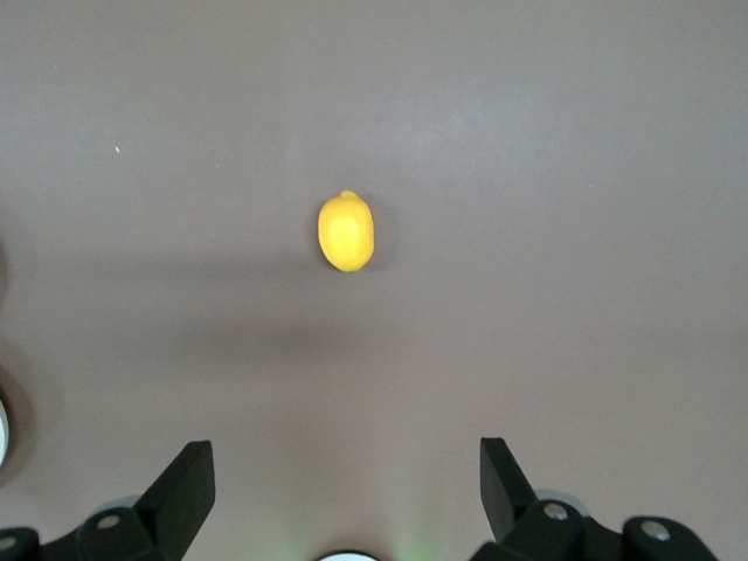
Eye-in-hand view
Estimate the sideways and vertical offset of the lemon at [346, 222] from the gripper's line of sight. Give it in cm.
1.9 left / 8.6 up

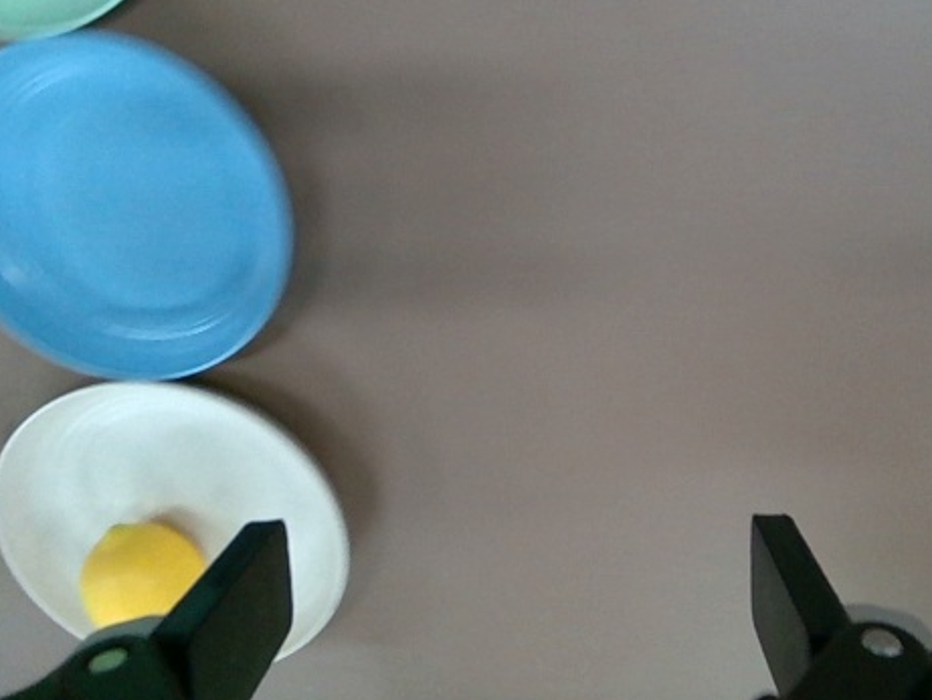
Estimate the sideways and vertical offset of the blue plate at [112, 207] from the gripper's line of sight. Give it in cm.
24.5 left / 4.9 up

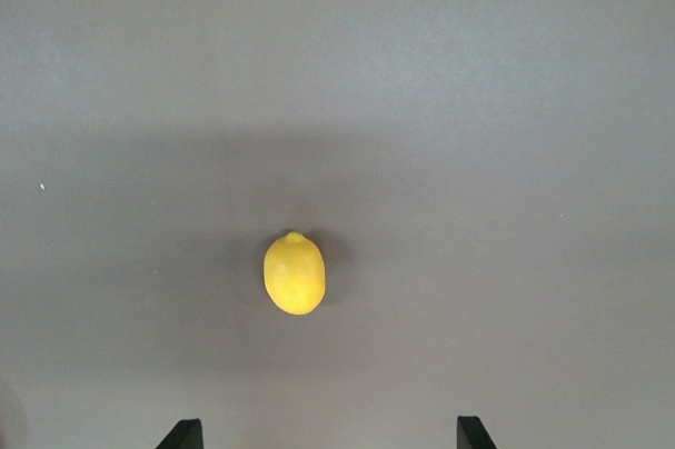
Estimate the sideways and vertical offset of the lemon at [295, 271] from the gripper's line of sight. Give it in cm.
5.0 left / 2.5 up

